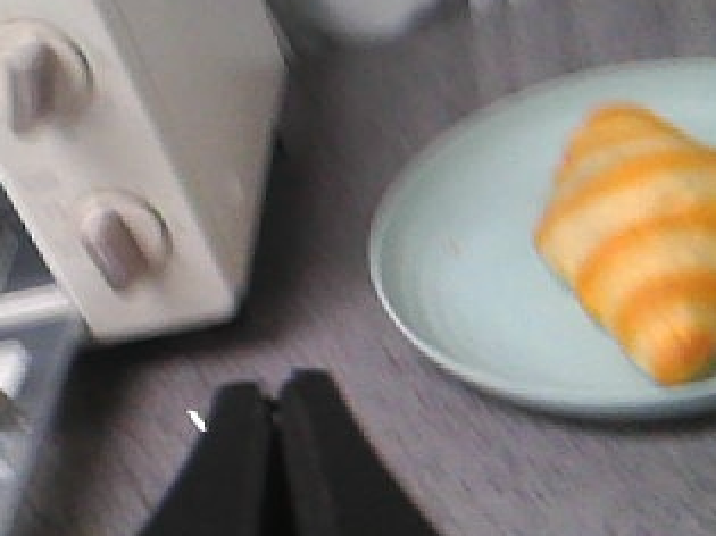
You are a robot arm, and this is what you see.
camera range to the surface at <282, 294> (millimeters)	488
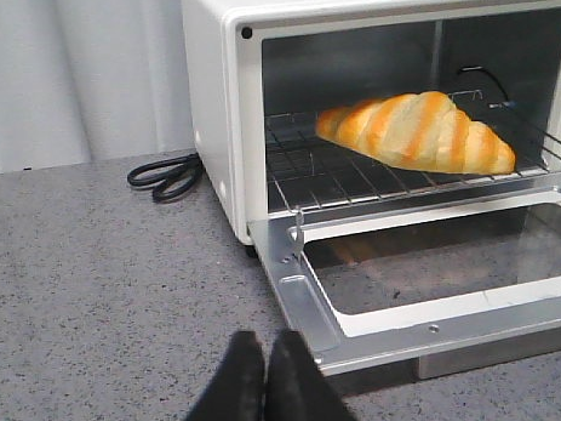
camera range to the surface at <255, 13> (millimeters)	384
